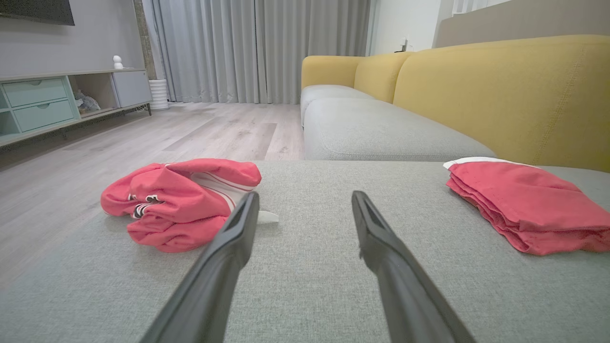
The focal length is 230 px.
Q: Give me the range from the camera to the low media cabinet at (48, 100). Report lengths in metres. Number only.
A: 1.48
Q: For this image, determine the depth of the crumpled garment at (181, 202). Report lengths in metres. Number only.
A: 0.21
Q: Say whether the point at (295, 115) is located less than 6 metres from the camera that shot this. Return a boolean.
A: True
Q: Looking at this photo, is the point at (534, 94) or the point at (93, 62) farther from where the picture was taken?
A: point at (93, 62)
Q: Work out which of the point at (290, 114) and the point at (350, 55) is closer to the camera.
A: point at (290, 114)
